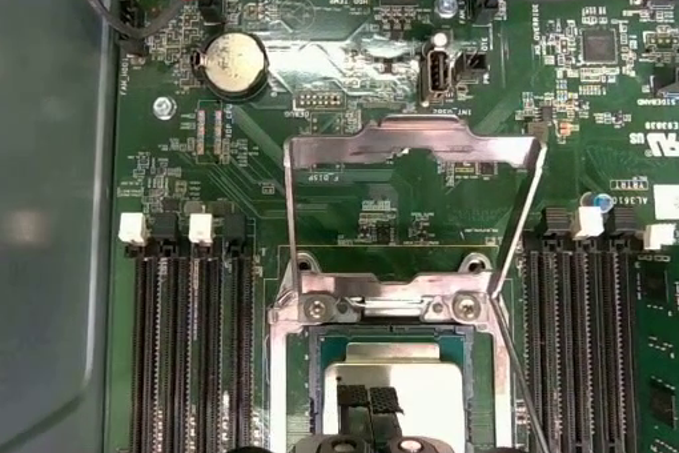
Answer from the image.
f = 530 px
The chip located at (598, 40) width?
My estimate is 1.1 centimeters.
